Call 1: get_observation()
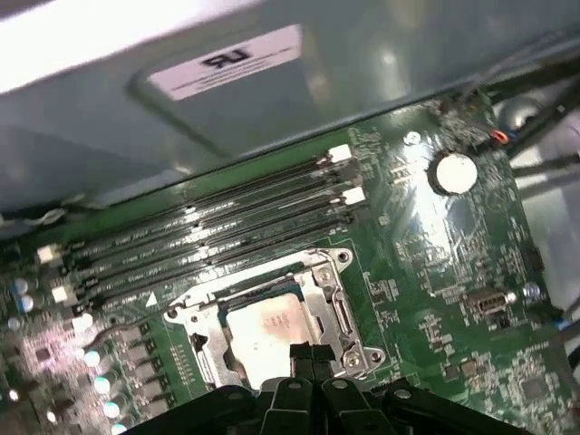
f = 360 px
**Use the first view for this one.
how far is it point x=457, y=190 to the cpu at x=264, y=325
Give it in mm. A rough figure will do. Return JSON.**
{"result_mm": 118}

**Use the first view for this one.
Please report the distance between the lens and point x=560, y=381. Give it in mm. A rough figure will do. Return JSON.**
{"result_mm": 190}

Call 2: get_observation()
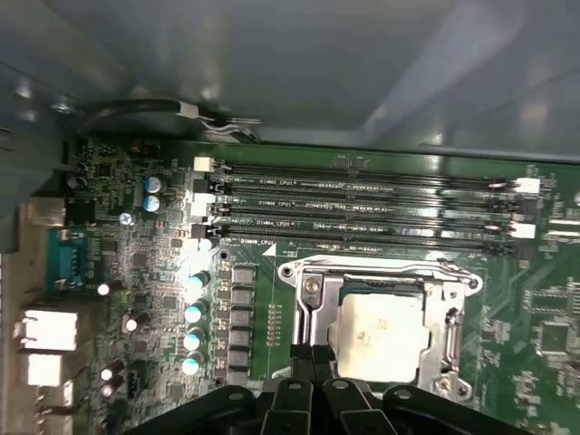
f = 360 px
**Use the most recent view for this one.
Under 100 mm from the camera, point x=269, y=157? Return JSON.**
{"result": false}

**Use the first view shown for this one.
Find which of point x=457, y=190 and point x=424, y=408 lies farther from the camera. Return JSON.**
{"result": "point x=457, y=190"}

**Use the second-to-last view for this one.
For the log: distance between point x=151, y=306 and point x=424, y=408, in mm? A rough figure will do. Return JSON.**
{"result_mm": 143}

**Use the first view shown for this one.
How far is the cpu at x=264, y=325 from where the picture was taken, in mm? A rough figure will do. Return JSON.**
{"result_mm": 181}

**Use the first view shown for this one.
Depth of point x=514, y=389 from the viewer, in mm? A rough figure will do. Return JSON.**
{"result_mm": 190}

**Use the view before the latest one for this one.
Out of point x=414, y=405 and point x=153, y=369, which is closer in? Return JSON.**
{"result": "point x=414, y=405"}

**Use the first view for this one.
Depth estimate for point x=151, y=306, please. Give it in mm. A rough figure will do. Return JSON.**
{"result_mm": 190}

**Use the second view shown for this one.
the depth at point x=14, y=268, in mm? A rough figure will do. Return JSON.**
{"result_mm": 152}

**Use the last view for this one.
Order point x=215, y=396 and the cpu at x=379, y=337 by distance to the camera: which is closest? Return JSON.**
{"result": "point x=215, y=396"}

